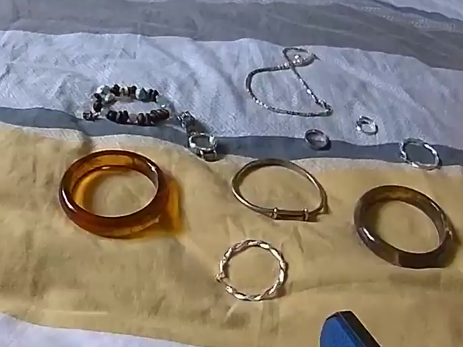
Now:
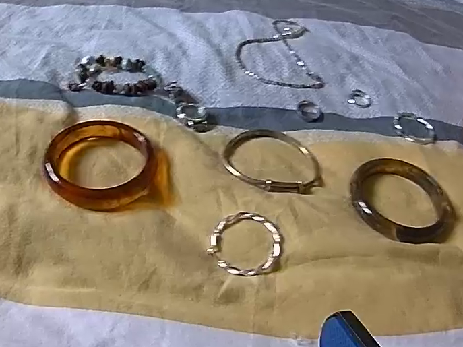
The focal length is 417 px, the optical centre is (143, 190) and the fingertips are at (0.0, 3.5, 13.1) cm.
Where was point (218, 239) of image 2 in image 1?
[226, 266]
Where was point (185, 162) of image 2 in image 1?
[195, 191]
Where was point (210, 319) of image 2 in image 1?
[216, 342]
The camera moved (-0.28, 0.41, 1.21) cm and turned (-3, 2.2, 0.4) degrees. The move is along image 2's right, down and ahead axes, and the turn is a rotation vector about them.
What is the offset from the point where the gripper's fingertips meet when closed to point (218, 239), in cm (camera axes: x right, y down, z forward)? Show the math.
Same point in image 1: (226, 266)
Lens distortion: small
Without the rotation = (226, 266) rotated by (3, -2.2, -0.4) degrees = (209, 243)
Disparity in x = 209 − 218 = -9 px, too small to triangulate
Depth ≈ 24.0 cm
Right of the camera = (x − centre x) × depth ÷ focal length = (218 − 143) × 24.0 ÷ 417 = 4.3 cm
Down from the camera = (y − centre y) × depth ÷ focal length = (239 − 190) × 24.0 ÷ 417 = 2.8 cm
From the fingertips = (right, down, depth) − fingertips = (4.3, 2.8, 24.0) − (0.0, 3.5, 13.1) = (4.3, -0.7, 10.9) cm
Would closing now pinch that exact spot? no
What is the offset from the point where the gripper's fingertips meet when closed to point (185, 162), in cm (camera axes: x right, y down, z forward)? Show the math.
Same point in image 1: (195, 191)
Lens distortion: small
Without the rotation = (195, 191) rotated by (3, -2.2, -0.4) degrees = (179, 169)
Disparity in y = 169 − 162 = 7 px, too small to triangulate
Depth ≈ 27.9 cm
Right of the camera = (x − centre x) × depth ÷ focal length = (185 − 143) × 27.9 ÷ 417 = 2.8 cm
Down from the camera = (y − centre y) × depth ÷ focal length = (162 − 190) × 27.9 ÷ 417 = -1.9 cm
From the fingertips = (right, down, depth) − fingertips = (2.8, -1.9, 27.9) − (0.0, 3.5, 13.1) = (2.8, -5.4, 14.8) cm
Would closing now pinch that exact spot? no
